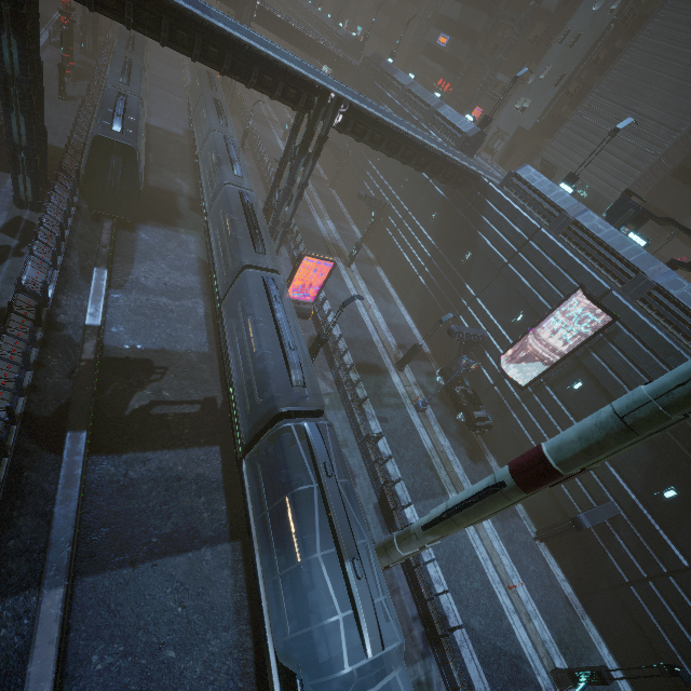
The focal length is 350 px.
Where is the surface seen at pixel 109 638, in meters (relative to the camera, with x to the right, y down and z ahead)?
(-7.31, 9.08, 10.70)

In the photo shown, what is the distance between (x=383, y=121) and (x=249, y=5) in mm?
34114

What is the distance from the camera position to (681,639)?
15422 mm

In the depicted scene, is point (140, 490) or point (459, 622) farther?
point (459, 622)

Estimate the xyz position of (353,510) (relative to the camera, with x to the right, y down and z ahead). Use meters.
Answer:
(0.27, 5.41, 11.35)

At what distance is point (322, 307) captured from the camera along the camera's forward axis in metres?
25.3

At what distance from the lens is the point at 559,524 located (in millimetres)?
19594

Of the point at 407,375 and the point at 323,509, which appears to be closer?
the point at 323,509

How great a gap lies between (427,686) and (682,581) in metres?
12.6

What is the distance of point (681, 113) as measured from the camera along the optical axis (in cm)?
2523

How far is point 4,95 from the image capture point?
15.3m

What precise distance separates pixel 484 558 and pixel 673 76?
1436 inches

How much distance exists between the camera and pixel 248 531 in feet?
41.3

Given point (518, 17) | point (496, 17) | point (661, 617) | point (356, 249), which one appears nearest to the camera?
point (661, 617)

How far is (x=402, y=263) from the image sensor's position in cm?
3281

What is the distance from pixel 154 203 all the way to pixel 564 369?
30.9 meters

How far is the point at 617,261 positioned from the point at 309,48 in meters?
42.3

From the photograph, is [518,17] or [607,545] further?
[518,17]

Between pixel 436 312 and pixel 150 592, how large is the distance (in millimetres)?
24783

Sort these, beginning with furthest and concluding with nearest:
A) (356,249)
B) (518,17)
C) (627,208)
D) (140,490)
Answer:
(518,17) > (356,249) > (627,208) > (140,490)

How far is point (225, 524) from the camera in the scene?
46.9 feet

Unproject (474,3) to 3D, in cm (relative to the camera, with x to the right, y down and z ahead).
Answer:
(1511, -4003, 4047)

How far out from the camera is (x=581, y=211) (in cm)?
2117
